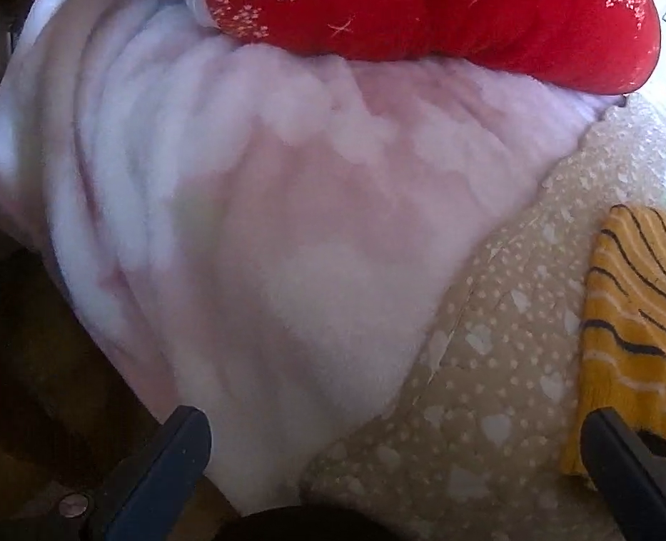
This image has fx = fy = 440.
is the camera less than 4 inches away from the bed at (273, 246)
No.

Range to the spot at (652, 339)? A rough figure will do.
Approx. 7 inches.

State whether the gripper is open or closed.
The gripper is open, with its two fingers wide apart.

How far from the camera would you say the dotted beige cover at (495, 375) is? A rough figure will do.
Approx. 6 inches.

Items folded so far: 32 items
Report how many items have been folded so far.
32 items

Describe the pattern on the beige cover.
It has pale hearts and small dots scattered over it.

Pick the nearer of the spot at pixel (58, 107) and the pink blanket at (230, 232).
The pink blanket at (230, 232).

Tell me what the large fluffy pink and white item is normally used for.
It is normally used to keep someone warm, such as in bed.

